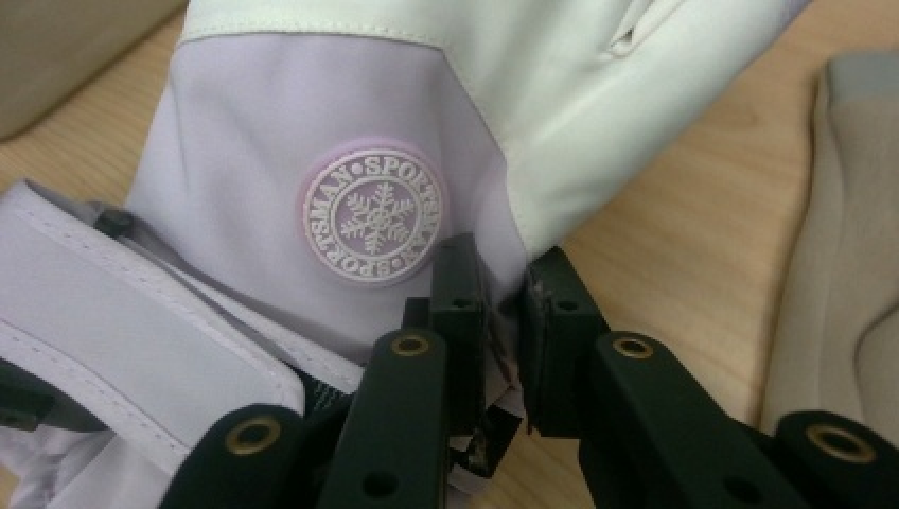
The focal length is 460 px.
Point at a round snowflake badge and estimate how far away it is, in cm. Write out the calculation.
Pixel: (372, 200)
Endpoints: (304, 216), (442, 216)
Span in pixels = 442 − 304 = 138 px
Physical span ≈ 2.7 cm
Depth = focal length × physical span / span in pixels = 460 × 2.7 / 138 = 9.0 cm
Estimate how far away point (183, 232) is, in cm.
9.4
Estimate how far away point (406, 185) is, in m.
0.089
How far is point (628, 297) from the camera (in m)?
0.154
